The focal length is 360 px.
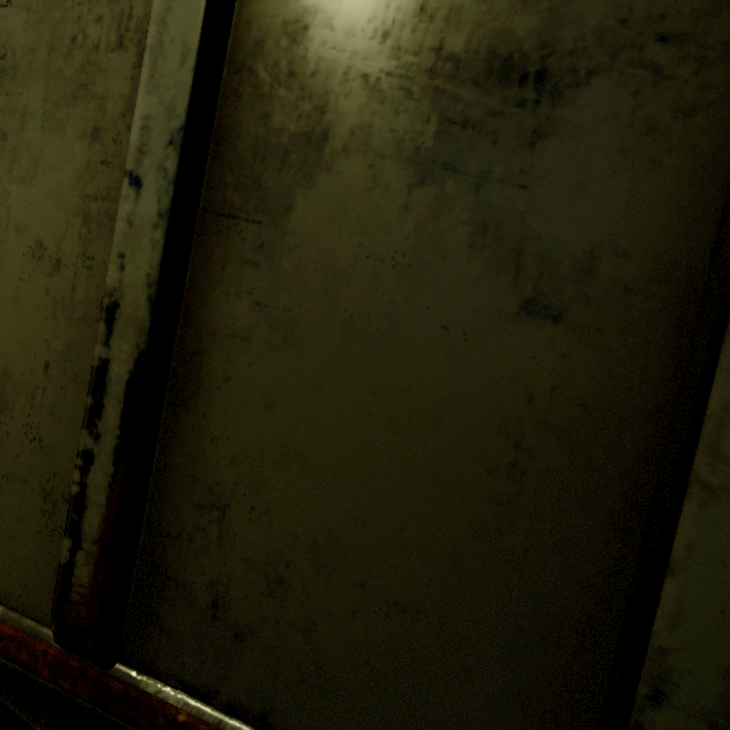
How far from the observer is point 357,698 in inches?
29.9

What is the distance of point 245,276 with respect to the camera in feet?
2.70

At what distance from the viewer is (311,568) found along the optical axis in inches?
30.9

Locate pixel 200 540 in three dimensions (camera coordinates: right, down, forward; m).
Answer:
(-0.38, 0.41, 0.85)

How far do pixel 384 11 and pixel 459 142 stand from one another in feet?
1.06

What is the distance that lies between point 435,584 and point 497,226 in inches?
28.0

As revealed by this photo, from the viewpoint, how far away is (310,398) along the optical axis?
30.9 inches

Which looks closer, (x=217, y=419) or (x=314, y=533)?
(x=314, y=533)

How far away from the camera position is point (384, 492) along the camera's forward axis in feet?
2.45

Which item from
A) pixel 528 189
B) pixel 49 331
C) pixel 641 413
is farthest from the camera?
pixel 49 331

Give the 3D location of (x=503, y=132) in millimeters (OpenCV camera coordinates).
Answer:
(264, -443, 696)

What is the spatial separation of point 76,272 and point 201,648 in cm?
97

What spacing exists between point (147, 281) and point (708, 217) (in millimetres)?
1068

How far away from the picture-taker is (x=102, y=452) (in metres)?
0.81

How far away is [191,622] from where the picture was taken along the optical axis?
0.85 metres

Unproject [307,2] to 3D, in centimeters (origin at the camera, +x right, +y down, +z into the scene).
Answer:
(-12, -78, 79)

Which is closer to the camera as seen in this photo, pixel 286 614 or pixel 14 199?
pixel 286 614

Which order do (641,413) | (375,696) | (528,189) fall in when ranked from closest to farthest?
(641,413) < (528,189) < (375,696)

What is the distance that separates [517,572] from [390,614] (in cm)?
27

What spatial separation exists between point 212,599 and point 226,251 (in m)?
0.80

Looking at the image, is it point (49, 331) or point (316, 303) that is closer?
point (316, 303)

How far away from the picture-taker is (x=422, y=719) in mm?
729

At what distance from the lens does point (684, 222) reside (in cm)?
63
